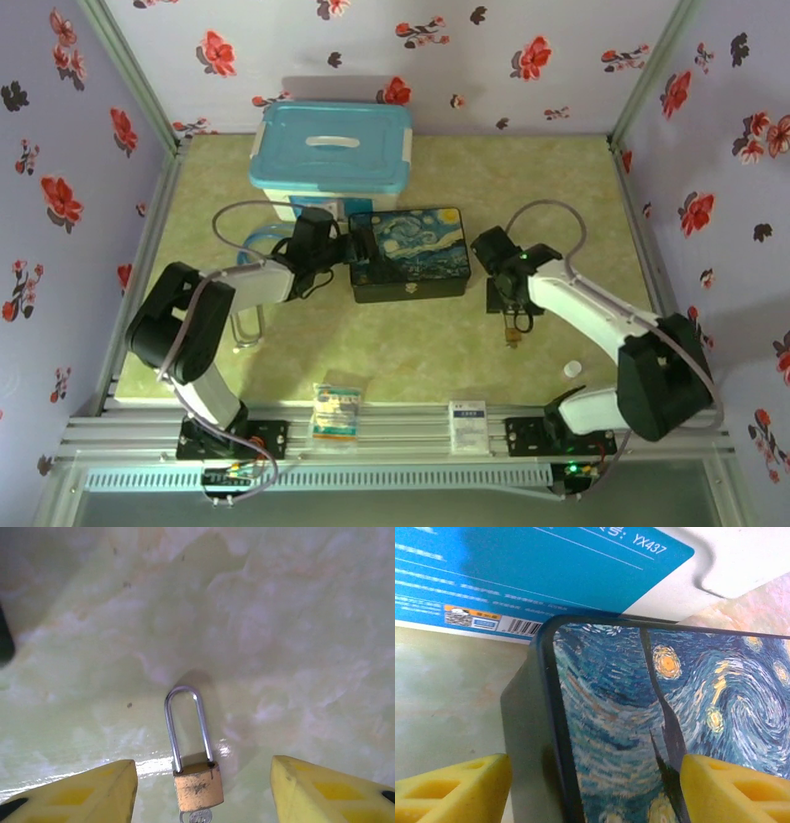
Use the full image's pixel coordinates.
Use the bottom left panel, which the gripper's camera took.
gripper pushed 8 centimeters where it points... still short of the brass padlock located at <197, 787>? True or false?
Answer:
false
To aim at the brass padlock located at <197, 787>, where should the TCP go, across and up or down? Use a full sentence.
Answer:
To point right at the brass padlock located at <197, 787>, I need to shift 0.3 centimeters left and 5.5 centimeters down.
